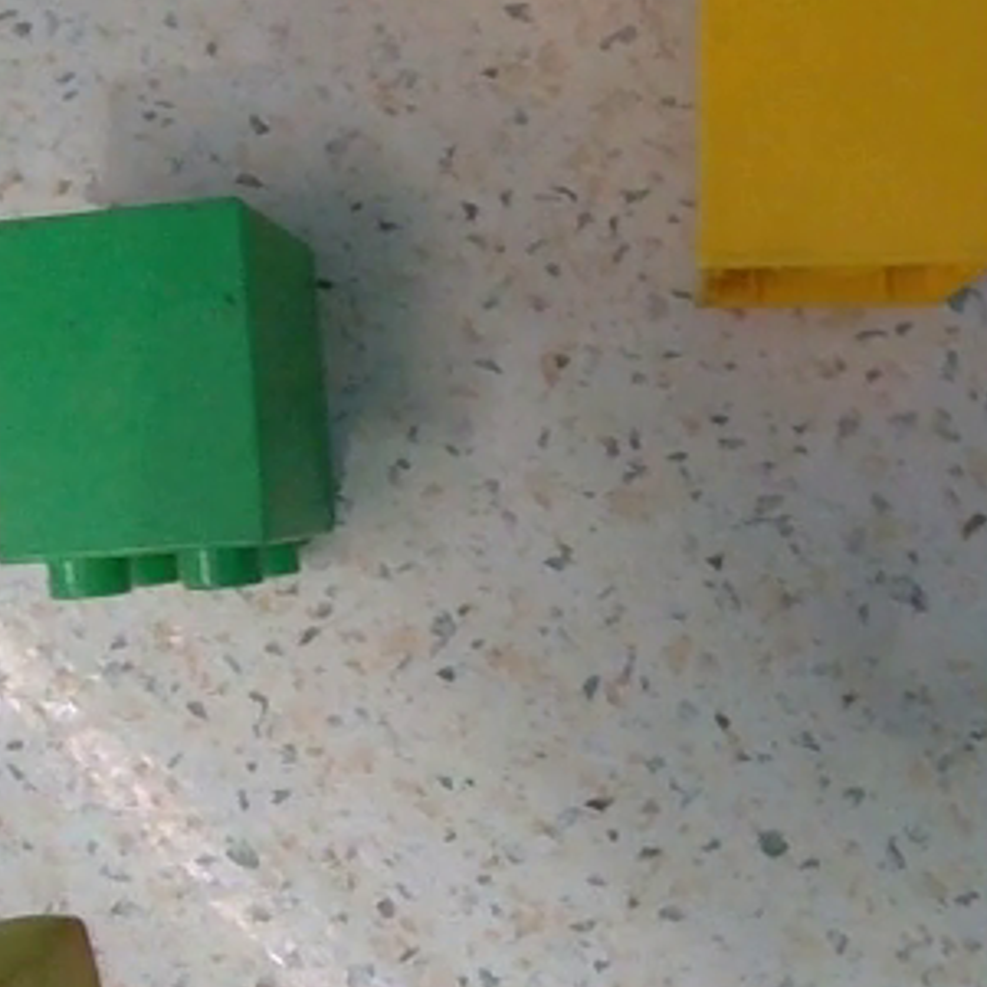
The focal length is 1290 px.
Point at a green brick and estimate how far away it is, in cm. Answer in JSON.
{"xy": [145, 388], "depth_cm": 14.1}
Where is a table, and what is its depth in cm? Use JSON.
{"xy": [795, 690], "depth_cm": 16.5}
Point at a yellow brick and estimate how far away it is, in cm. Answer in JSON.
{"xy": [850, 93], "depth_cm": 13.3}
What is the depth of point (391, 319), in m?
0.170
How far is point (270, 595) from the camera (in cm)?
17.2
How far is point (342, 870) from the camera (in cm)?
17.2
